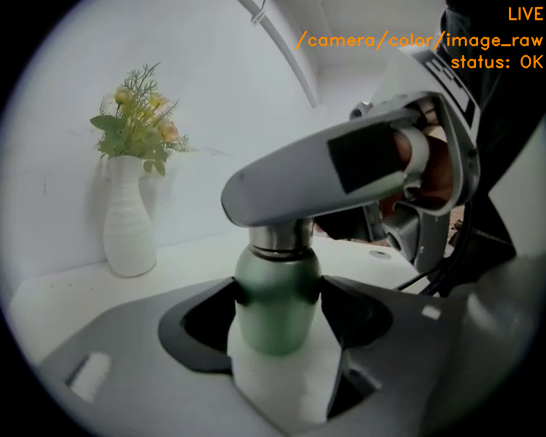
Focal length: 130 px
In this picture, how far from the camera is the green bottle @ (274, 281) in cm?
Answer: 8.3 centimetres
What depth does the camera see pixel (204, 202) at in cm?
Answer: 38.5 centimetres
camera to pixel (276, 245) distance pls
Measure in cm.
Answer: 8.7 centimetres
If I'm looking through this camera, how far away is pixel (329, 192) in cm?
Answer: 3.7 centimetres
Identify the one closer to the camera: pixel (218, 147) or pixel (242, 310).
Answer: pixel (242, 310)
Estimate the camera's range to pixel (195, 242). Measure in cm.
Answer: 34.9 centimetres
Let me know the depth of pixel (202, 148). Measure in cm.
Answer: 34.1 centimetres
